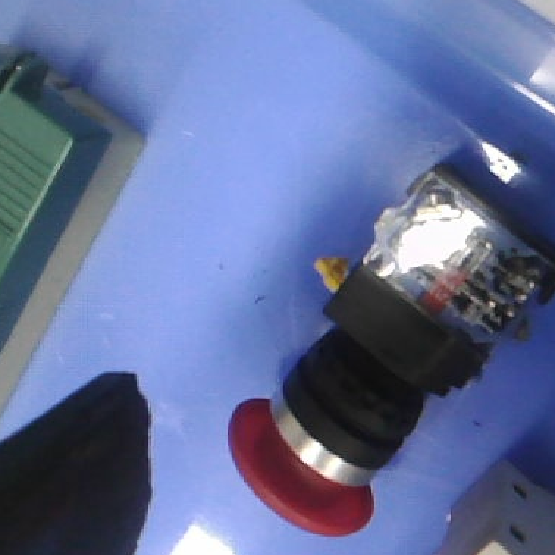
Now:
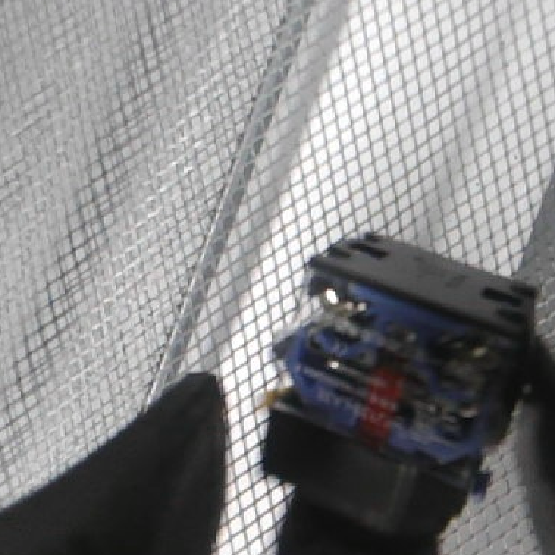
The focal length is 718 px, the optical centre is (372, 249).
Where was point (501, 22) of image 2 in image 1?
out of view
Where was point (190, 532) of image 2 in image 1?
on the gripper
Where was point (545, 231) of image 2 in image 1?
out of view
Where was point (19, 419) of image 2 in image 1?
out of view
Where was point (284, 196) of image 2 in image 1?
out of view
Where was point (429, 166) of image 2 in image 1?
out of view
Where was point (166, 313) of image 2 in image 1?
out of view
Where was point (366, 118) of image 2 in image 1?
out of view
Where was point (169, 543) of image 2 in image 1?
on the gripper
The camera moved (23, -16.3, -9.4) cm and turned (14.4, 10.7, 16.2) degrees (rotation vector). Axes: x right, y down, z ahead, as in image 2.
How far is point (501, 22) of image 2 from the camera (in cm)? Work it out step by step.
In image 1: out of view, so can't triangulate
Depth ≈ 24.5 cm
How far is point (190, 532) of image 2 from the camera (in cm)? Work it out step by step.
In image 1: it moves with the camera, so can't triangulate
Depth ≈ 9.5 cm
